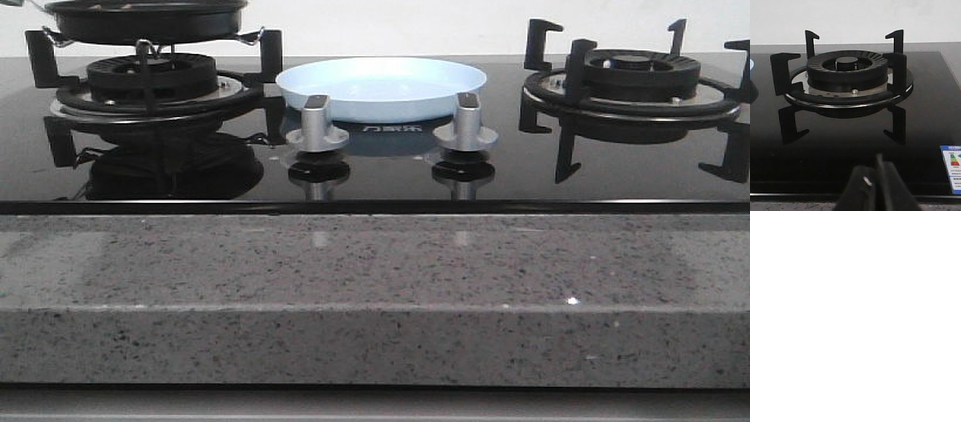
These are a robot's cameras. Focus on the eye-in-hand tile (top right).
the point at (878,34) depth (from camera) (millimetres):
710
depth of the point at (890,194) (millimetres):
90
farther item, the point at (886,174) vs the point at (875,38):
point at (875,38)
the point at (900,181) depth (from camera) (millimetres):
100
